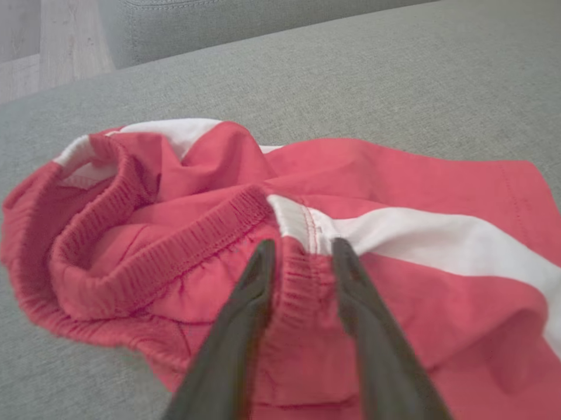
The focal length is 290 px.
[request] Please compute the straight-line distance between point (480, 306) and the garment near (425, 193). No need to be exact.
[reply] 8 cm
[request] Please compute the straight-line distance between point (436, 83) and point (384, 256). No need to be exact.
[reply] 18 cm
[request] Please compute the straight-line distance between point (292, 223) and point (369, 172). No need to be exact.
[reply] 7 cm
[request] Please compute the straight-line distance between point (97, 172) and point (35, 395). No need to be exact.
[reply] 11 cm
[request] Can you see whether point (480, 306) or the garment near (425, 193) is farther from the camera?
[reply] the garment near (425, 193)
